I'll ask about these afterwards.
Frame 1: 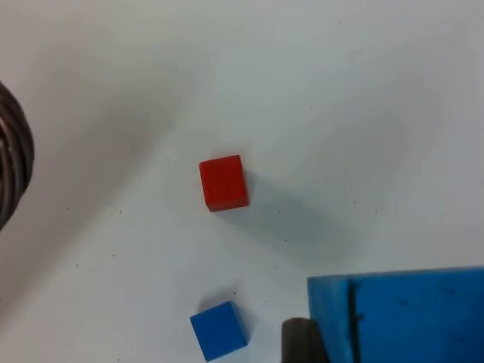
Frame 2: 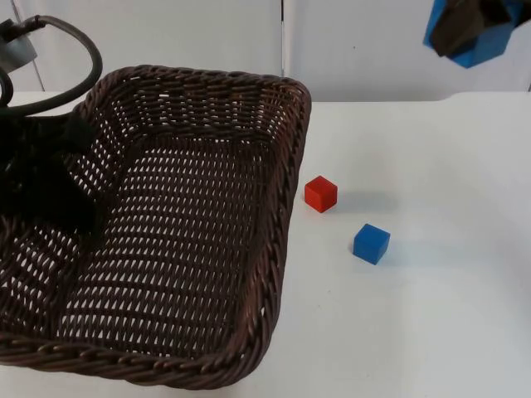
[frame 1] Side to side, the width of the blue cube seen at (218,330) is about thirty millimetres.
